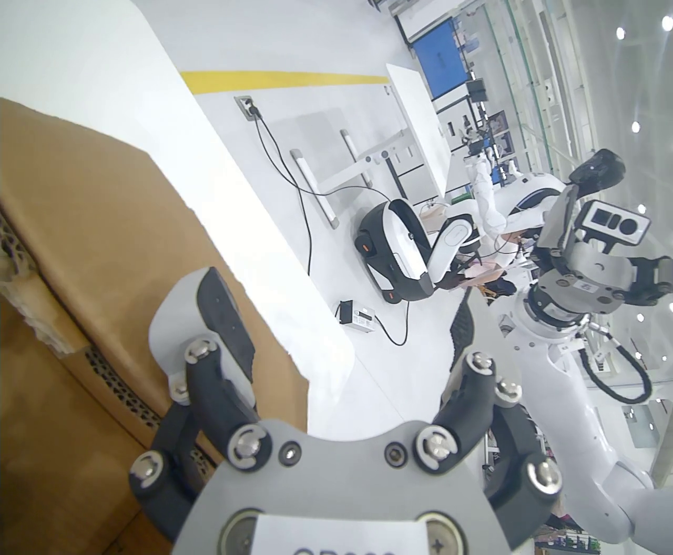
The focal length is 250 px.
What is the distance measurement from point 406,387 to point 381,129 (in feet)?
8.421

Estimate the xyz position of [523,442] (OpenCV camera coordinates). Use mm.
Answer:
(51, 47, 67)

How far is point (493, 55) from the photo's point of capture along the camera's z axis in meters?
4.427

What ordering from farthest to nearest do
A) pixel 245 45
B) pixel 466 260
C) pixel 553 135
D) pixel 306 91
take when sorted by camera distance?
pixel 553 135 → pixel 466 260 → pixel 306 91 → pixel 245 45

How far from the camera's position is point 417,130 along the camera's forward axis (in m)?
1.063

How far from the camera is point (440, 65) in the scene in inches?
186.07

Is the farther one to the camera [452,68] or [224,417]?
[452,68]

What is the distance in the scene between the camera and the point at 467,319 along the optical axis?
0.352ft

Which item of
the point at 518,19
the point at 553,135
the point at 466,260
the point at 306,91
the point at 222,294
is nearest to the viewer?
the point at 222,294

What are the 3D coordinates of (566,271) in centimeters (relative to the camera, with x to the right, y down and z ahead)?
(21.4, -0.6, 23.0)

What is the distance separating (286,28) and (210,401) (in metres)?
2.462

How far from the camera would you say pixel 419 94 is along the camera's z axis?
4.342ft

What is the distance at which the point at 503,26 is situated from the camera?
409.9 cm

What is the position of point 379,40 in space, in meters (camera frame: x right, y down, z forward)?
(0.521, -3.452, 3.456)

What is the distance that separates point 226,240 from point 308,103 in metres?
1.779

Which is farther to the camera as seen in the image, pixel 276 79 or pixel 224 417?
pixel 276 79

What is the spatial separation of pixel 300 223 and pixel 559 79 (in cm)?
607.1

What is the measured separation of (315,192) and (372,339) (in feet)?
3.236

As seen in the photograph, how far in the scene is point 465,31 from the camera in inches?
172.72

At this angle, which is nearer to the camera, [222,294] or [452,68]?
[222,294]

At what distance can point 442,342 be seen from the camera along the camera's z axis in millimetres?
2711

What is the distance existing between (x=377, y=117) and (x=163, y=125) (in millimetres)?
2917

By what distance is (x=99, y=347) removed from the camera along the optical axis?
0.291ft
